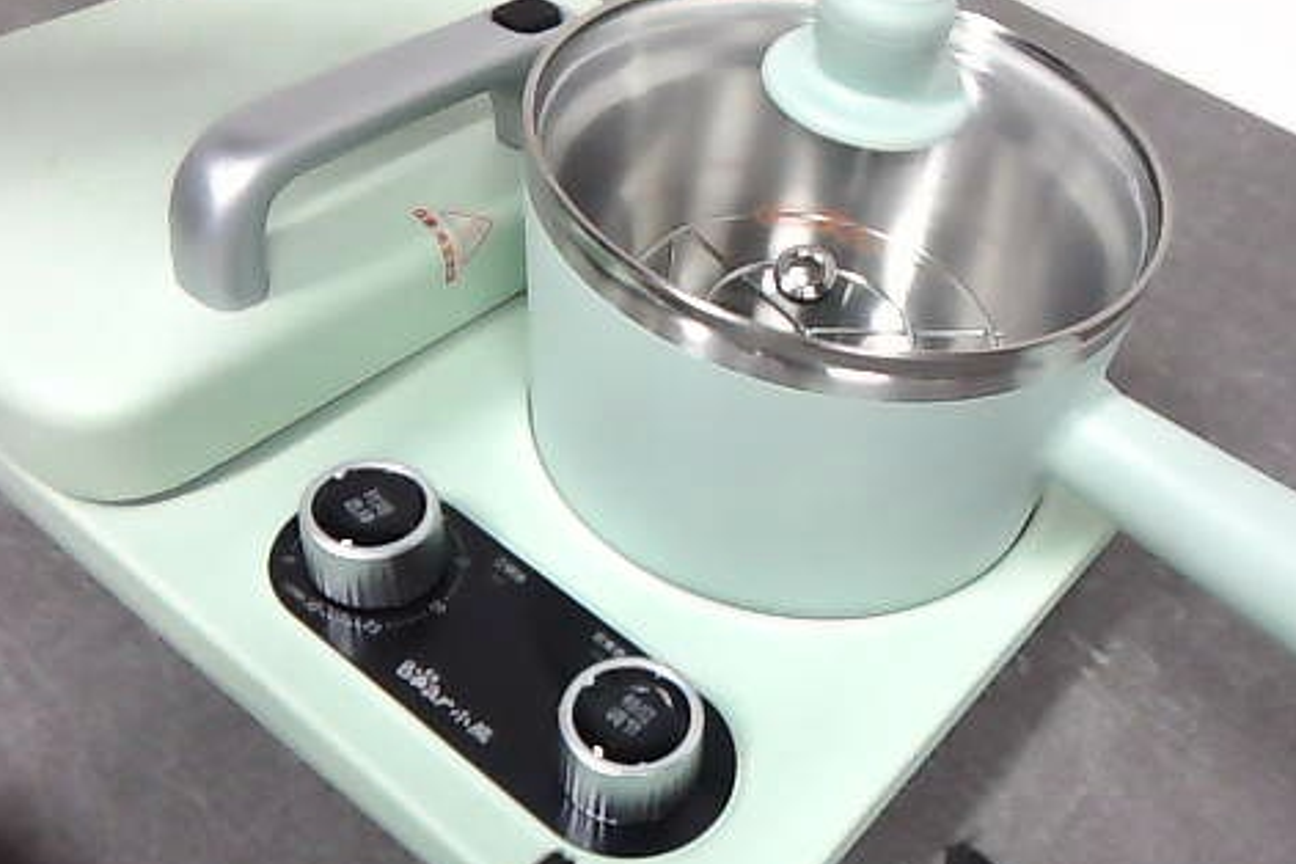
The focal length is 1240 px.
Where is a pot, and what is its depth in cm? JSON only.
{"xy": [879, 378], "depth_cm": 26.1}
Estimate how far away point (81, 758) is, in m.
0.33
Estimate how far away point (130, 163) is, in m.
0.35
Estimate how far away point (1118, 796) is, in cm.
37.4
